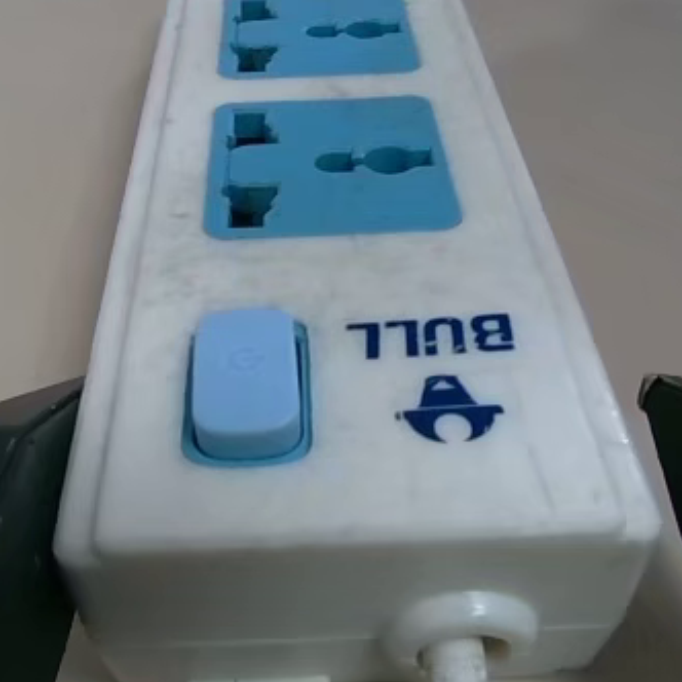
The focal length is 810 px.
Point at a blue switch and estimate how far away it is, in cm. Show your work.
Location: (245, 395)
Edge pixels: (192, 384), (300, 384)
Span in the image = 300 - 192 = 108 px
True span ≈ 1.0 cm
Distance from the camera = focal length · true span / span in the image = 810 · 1.0 / 108 = 7.5 cm
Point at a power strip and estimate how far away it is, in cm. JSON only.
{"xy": [354, 457], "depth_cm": 7.6}
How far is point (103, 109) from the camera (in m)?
0.177
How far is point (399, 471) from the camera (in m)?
0.074
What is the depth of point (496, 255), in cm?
9.5
